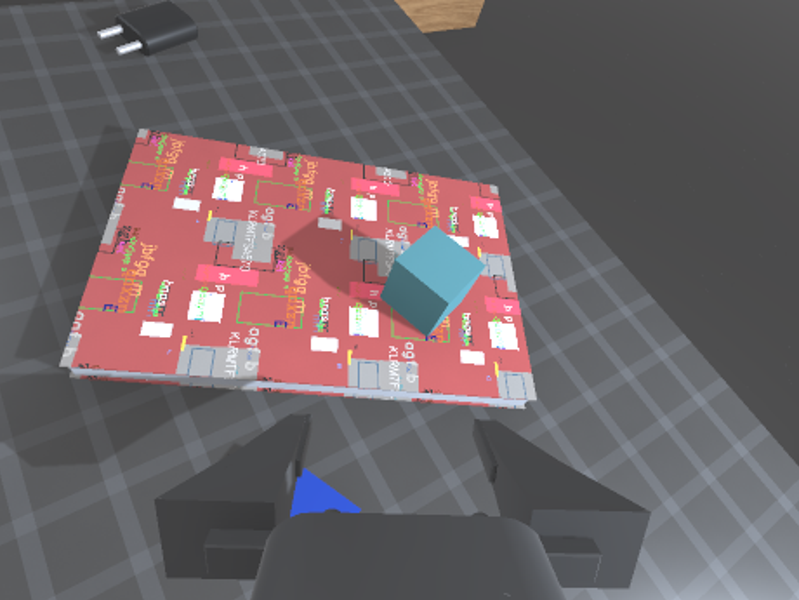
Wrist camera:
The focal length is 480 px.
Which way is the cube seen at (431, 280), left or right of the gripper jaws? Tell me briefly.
That's right.
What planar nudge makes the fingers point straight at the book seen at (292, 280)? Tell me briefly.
Approximately 4.8 centimeters left and 3.2 centimeters up.
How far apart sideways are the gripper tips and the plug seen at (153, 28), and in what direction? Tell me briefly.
Roughly 15.1 centimeters left.
